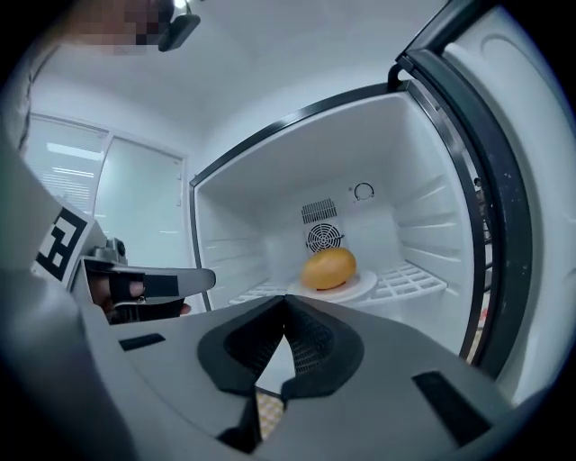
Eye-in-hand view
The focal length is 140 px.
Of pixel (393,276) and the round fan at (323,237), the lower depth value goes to pixel (393,276).
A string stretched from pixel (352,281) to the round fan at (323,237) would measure 14.6 centimetres.
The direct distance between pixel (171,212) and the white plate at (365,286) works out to 84.3 centimetres.
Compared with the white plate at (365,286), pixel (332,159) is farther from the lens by 5.0 centimetres.
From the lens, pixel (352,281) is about 20.9 centimetres away.
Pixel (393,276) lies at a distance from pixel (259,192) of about 32.6 centimetres.
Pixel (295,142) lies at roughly 17.6 centimetres from the camera.
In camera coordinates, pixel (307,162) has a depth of 22.5 centimetres.
